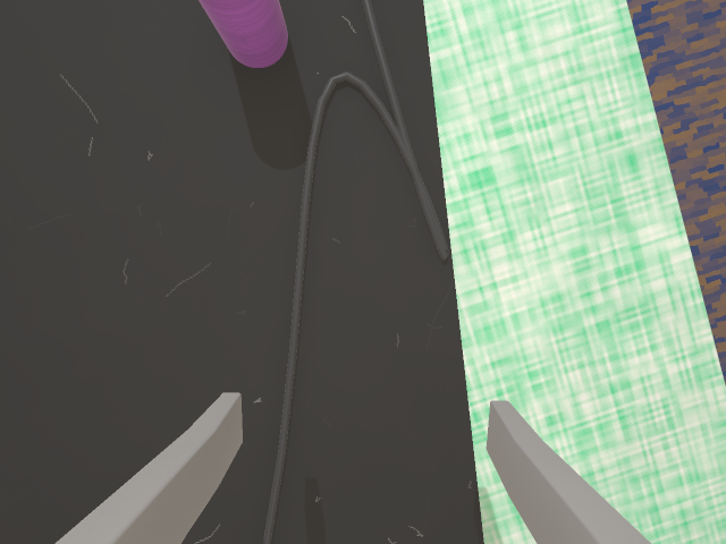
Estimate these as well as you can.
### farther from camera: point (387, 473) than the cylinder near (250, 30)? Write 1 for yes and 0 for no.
1

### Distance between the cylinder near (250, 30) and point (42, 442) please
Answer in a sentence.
The segment joining the cylinder near (250, 30) and point (42, 442) has a length of 9.6 inches.

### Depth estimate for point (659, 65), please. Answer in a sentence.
The scene depth at point (659, 65) is 43.0 inches.

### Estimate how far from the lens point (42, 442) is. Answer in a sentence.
The range from the camera to point (42, 442) is 8.4 inches.

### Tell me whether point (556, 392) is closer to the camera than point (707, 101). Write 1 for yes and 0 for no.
1

